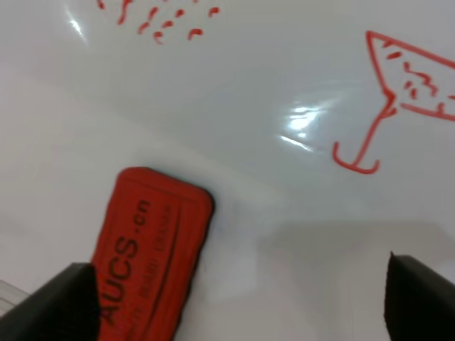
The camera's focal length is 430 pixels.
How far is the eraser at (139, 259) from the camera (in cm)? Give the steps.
Actual size ~ 6.1 cm
Edges: (96, 246), (192, 275)
Size in the image = sqrt((192 - 96)**2 + (275 - 246)**2) = 100 px
Depth = focal length * actual size / size in the image = 430 * 6.1 / 100 = 26.2 cm
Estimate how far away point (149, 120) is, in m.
0.277
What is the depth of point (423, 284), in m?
0.098
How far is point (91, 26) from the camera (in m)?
0.282
